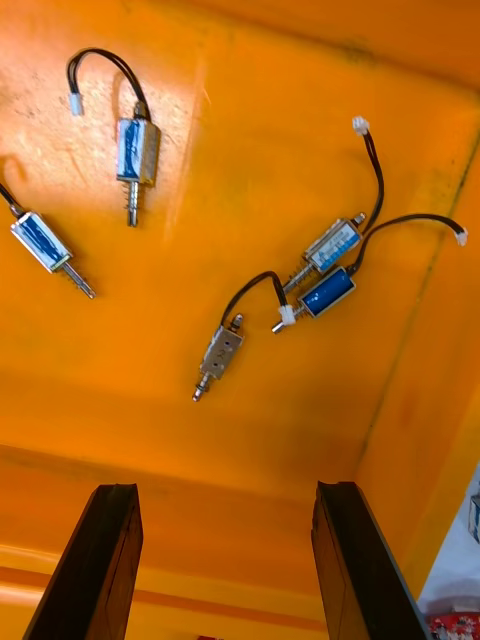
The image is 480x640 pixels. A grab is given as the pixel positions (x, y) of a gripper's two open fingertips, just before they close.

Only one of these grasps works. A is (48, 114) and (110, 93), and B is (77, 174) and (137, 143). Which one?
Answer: A

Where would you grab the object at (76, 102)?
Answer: [[55, 113], [102, 92]]

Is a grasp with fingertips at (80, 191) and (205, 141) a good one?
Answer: Yes

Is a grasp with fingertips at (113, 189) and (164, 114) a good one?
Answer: No

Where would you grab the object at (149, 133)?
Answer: [[99, 171], [177, 179]]

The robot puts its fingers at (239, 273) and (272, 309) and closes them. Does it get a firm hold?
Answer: No

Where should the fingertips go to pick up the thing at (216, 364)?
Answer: [[198, 319], [254, 348]]

